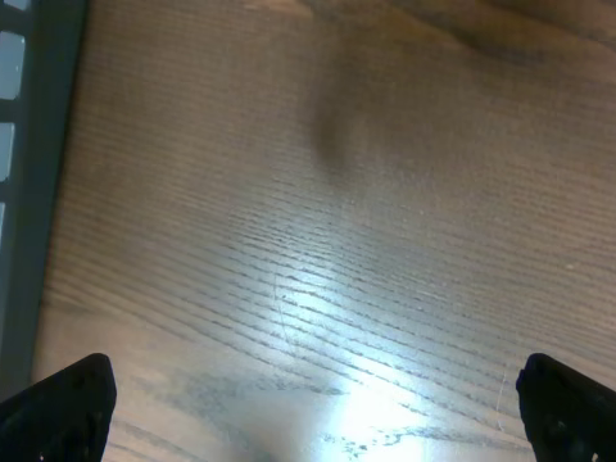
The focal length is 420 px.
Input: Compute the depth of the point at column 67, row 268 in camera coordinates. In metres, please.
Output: It's roughly 0.243 metres from the lens.
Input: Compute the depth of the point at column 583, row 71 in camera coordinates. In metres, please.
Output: It's roughly 0.178 metres from the lens.
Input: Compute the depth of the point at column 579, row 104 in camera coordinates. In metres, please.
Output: It's roughly 0.181 metres from the lens.
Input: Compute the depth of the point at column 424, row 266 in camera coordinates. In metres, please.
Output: It's roughly 0.206 metres from the lens.
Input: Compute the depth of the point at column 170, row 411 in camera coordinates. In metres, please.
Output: It's roughly 0.249 metres from the lens.
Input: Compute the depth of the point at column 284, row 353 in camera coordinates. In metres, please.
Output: It's roughly 0.228 metres from the lens.
